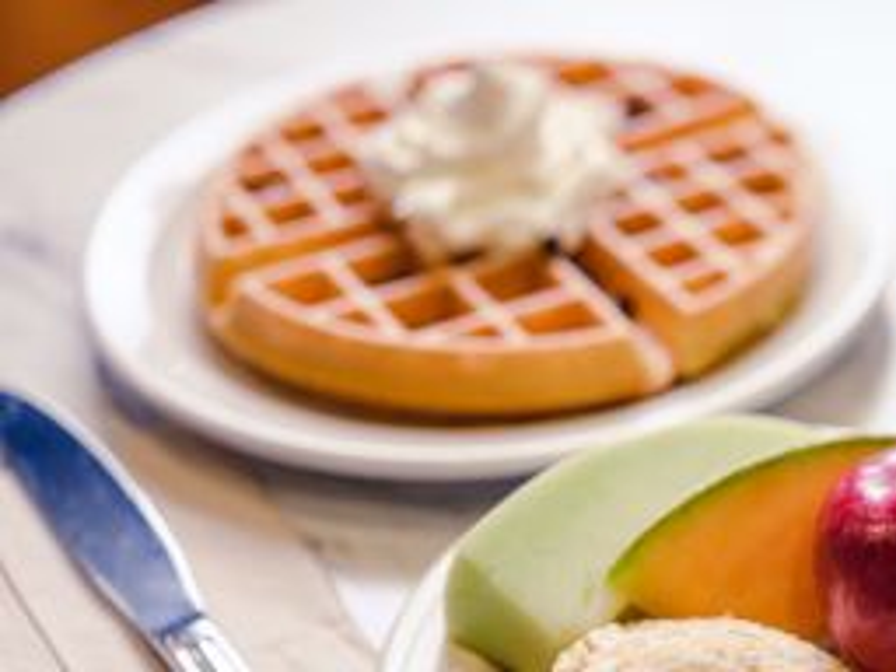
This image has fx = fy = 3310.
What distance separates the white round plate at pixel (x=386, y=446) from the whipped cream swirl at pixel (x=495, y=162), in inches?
4.8 in
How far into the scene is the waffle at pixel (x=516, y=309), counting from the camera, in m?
0.956 m
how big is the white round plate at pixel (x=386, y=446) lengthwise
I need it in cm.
21.6 cm
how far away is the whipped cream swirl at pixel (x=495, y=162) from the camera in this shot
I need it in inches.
39.0 in
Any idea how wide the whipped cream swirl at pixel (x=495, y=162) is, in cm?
7.6 cm
